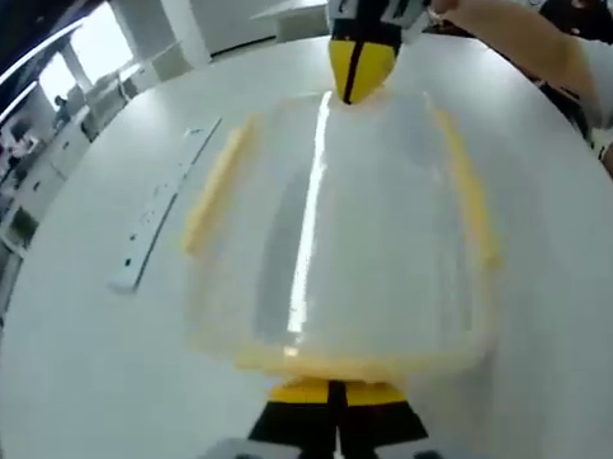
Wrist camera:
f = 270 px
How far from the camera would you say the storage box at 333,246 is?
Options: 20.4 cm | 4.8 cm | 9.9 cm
20.4 cm
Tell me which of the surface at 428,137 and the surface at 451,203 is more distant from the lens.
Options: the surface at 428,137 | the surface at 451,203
the surface at 428,137
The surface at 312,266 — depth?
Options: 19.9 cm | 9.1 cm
19.9 cm
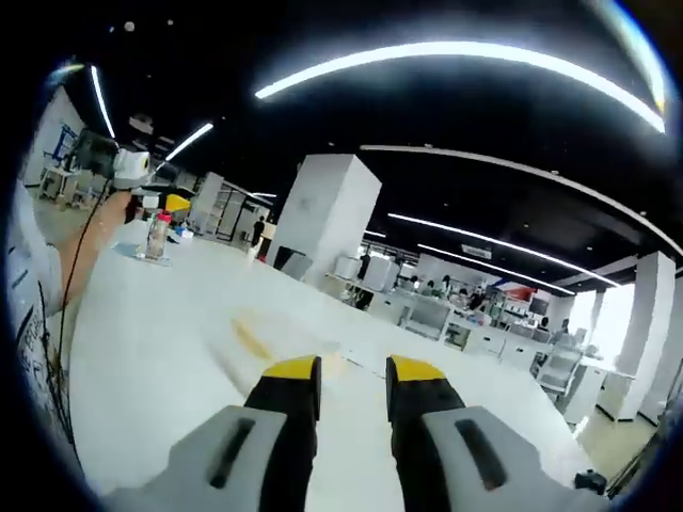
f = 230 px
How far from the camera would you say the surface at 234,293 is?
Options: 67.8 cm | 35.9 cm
67.8 cm
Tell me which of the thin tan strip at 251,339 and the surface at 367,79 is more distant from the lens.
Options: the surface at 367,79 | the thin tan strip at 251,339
the surface at 367,79
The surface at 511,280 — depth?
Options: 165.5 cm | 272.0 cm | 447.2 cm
447.2 cm
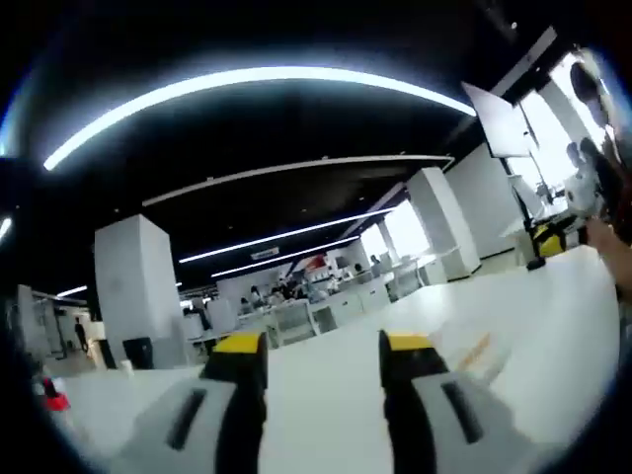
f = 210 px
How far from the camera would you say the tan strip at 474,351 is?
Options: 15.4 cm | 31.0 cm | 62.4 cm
31.0 cm
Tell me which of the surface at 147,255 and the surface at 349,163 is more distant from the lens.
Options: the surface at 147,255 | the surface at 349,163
the surface at 349,163
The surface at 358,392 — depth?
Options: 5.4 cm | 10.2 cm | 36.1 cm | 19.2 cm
36.1 cm
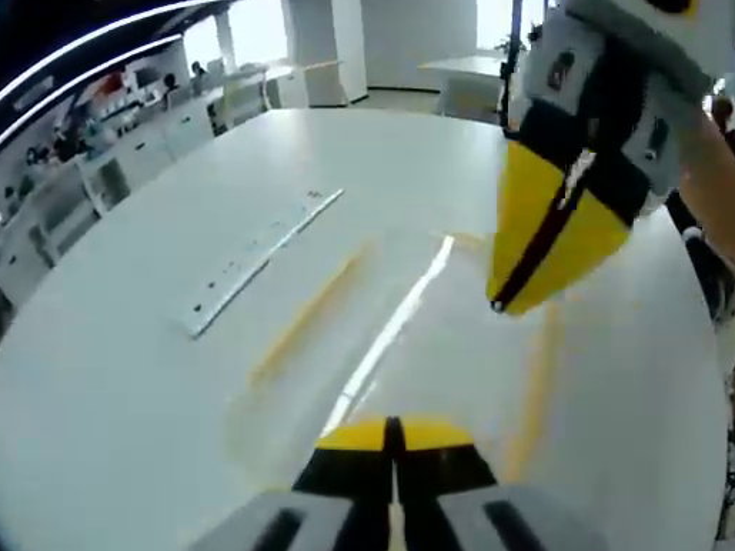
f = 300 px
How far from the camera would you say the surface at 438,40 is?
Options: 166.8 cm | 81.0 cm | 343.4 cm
343.4 cm
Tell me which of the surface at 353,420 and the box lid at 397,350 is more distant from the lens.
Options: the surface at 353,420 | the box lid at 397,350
the box lid at 397,350
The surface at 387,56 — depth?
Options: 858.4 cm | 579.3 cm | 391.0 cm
391.0 cm
